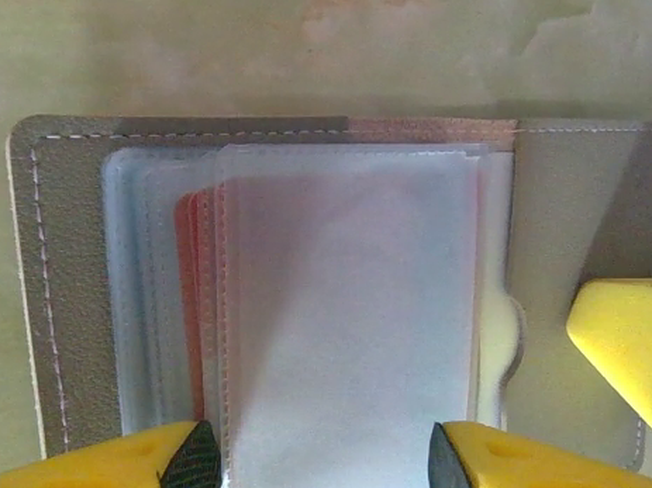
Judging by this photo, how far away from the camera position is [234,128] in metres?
0.10

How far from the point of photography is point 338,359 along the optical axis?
4.01 inches

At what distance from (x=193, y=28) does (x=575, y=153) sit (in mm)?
98

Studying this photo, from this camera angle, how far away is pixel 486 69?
0.13 m

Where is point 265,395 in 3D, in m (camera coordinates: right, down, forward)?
(-0.011, 0.027, 0.097)

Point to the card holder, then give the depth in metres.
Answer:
(575, 228), 0.142 metres

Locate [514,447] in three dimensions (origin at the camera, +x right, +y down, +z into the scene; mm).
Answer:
(27, 29, 79)

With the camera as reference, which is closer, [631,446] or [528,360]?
[528,360]

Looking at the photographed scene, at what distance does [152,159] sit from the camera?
9.3 cm

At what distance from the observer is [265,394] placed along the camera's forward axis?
97 millimetres

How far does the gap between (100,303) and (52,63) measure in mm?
40

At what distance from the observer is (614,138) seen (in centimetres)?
14.9

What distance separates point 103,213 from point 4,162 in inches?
0.65

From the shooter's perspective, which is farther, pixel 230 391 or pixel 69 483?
pixel 230 391

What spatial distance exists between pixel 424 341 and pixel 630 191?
0.276 ft

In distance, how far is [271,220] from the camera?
9.4cm

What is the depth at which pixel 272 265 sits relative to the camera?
9.5 cm

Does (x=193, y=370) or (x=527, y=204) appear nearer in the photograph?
(x=193, y=370)
